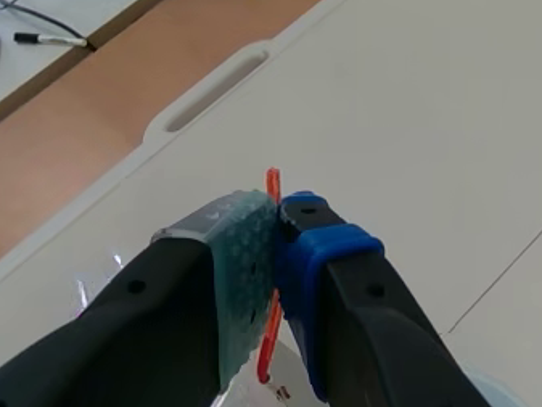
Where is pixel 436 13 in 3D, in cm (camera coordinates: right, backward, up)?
(12.9, -47.8, 14.8)

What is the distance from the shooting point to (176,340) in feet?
0.308

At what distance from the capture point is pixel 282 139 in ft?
1.488

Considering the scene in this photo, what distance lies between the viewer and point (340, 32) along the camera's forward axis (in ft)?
1.630

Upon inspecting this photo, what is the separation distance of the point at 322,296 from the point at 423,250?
0.281 meters

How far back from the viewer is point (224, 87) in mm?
525

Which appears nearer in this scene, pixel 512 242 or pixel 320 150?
pixel 512 242

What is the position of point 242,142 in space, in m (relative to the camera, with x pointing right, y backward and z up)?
(-0.020, -0.463, 0.044)

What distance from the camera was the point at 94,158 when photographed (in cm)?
83.1

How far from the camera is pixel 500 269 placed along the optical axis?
0.349 metres

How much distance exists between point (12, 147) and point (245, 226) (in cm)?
85.0

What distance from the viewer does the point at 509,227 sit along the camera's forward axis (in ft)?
1.185

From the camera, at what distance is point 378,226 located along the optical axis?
390 mm

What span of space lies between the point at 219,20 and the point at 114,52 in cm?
16.1

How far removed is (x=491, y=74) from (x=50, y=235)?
33.2 cm

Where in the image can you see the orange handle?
[271,340]

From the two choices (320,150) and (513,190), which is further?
(320,150)

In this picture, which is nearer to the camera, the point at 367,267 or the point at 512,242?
the point at 367,267
